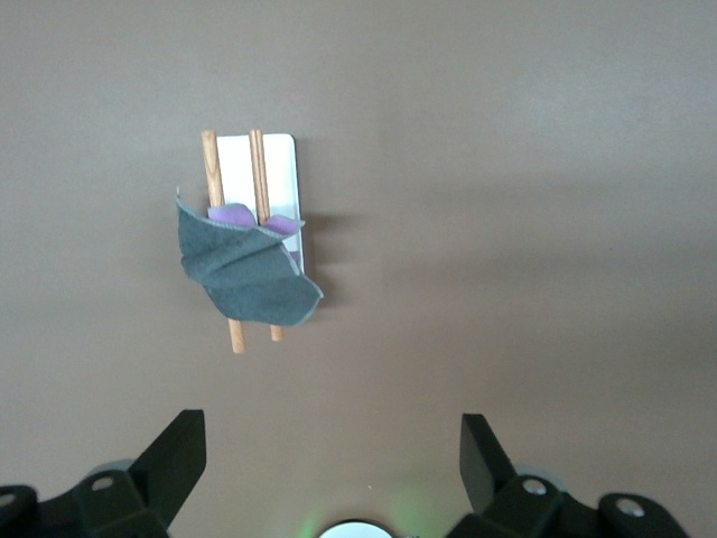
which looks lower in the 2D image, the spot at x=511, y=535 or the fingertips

The spot at x=511, y=535 is lower in the 2D image.

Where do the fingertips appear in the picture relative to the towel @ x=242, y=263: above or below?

In the picture, the fingertips are below the towel @ x=242, y=263.

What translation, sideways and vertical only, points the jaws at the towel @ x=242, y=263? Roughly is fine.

For the TCP to aim directly at the towel @ x=242, y=263, the required in-plane correction is 4 inches to the left and 2 inches up.

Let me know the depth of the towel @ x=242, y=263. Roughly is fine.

The depth at the towel @ x=242, y=263 is 18 inches.

